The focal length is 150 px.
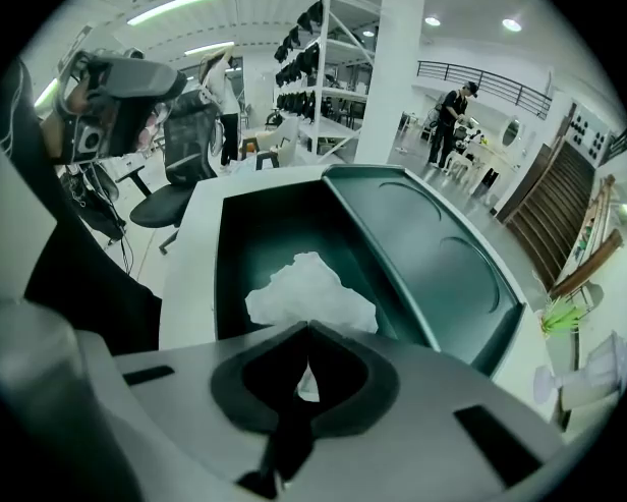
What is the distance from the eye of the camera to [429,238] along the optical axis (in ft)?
0.411

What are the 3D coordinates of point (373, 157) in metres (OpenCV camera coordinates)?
(0.564, -0.875, 1.254)

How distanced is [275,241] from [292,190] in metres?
0.067

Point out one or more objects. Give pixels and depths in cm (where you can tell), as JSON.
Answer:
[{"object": "raised lid", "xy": [442, 255], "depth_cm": 11.5}, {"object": "paper", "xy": [307, 293]}]

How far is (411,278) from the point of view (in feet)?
0.329

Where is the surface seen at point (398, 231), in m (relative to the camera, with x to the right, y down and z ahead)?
(0.077, -0.017, 0.128)

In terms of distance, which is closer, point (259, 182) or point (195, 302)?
point (195, 302)

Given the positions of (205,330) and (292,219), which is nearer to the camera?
(205,330)

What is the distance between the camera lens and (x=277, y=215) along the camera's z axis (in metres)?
0.202

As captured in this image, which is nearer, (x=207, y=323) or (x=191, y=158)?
(x=207, y=323)

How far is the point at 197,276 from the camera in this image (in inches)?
6.08

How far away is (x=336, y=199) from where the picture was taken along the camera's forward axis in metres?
0.154

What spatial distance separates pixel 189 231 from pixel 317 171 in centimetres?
29.4

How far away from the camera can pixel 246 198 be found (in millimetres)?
168

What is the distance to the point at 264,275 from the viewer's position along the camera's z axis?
0.165 metres

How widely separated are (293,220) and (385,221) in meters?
0.124

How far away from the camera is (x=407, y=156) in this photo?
7.556ft

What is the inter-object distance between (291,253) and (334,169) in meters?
0.113
